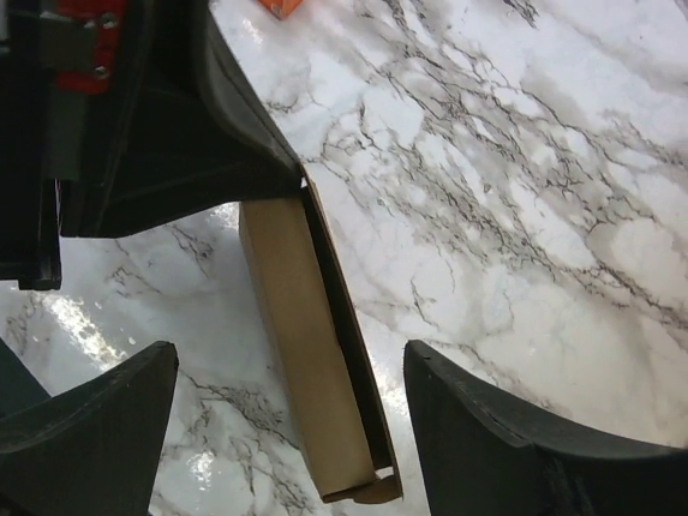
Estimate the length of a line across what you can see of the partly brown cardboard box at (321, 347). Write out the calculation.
Real size ≈ 3.4 cm
Endpoints: (279, 360), (361, 336)
Size in pixels = √((361 − 279)² + (360 − 336)²) = 85 px
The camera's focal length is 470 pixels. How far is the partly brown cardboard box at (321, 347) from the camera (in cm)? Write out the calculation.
Distance = focal length × real size ÷ size in pixels = 470 × 3.4 ÷ 85 = 18.8 cm
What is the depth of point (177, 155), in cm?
13.7
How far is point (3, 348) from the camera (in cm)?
25.3
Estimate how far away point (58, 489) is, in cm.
8.0
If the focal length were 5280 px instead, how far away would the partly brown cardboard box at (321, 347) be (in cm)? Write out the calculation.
Distance = focal length × real size ÷ size in pixels = 5280 × 3.4 ÷ 85 = 211.2 cm
